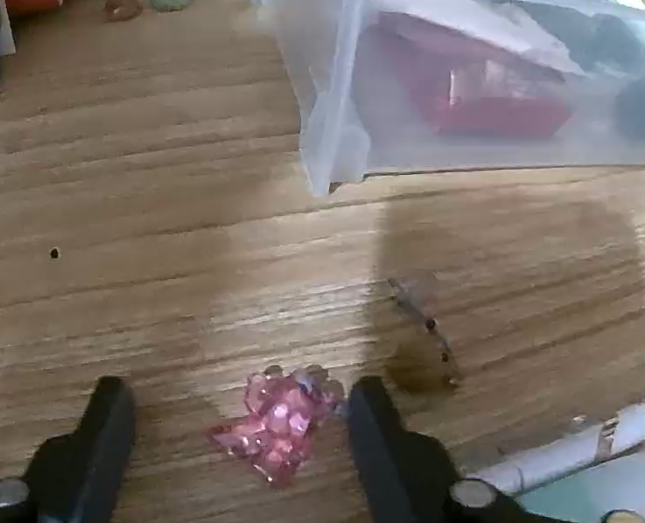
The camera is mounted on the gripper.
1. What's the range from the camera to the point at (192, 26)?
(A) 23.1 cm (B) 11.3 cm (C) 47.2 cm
A
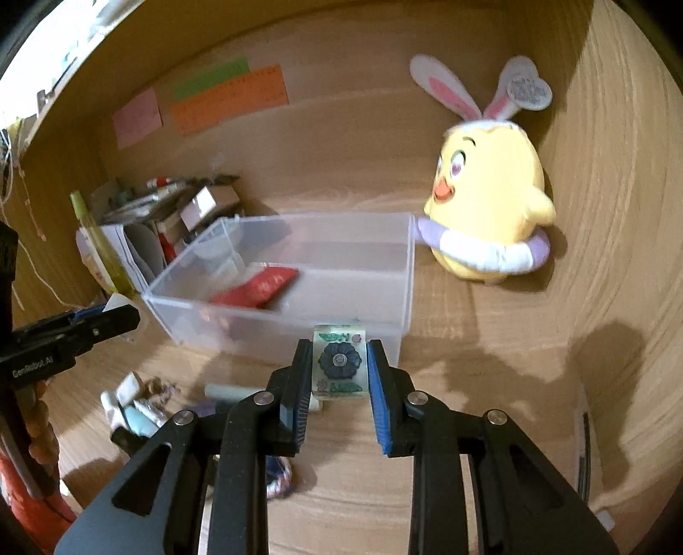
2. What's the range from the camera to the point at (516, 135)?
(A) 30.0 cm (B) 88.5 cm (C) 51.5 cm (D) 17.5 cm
D
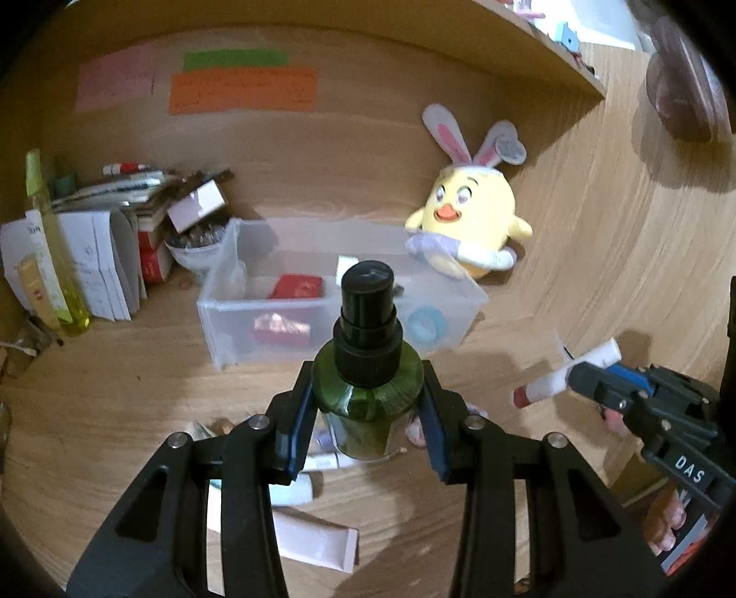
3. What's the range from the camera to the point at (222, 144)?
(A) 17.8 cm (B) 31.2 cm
B
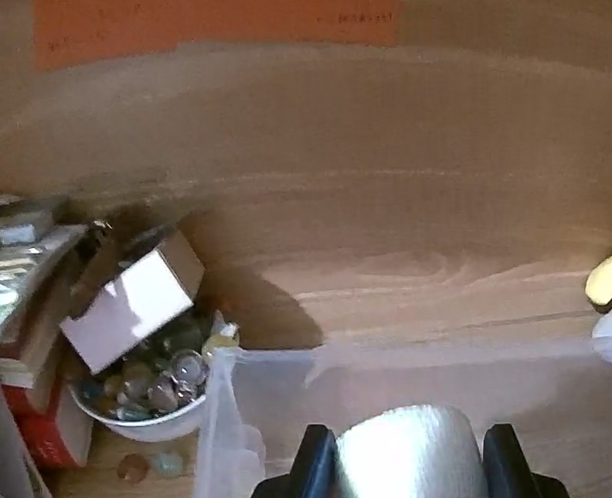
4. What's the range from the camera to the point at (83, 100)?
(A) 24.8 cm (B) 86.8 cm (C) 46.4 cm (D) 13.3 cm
A
